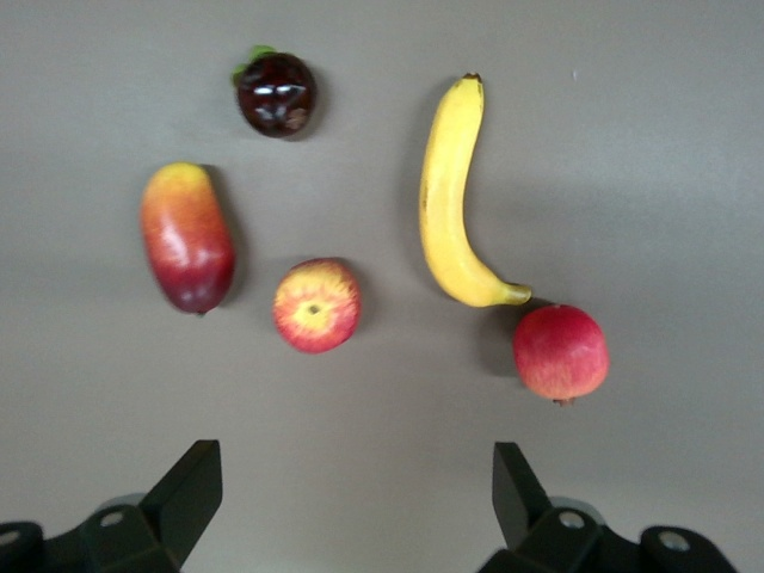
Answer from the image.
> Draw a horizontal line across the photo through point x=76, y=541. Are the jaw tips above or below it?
above
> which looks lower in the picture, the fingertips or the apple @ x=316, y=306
the fingertips
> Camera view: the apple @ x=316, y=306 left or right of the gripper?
left
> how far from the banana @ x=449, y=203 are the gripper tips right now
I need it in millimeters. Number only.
241
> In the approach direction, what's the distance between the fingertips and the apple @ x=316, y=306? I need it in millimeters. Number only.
193
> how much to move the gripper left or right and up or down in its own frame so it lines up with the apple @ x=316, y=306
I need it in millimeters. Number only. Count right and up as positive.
-43, 34
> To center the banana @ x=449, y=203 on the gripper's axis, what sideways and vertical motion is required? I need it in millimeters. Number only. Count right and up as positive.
59, 113
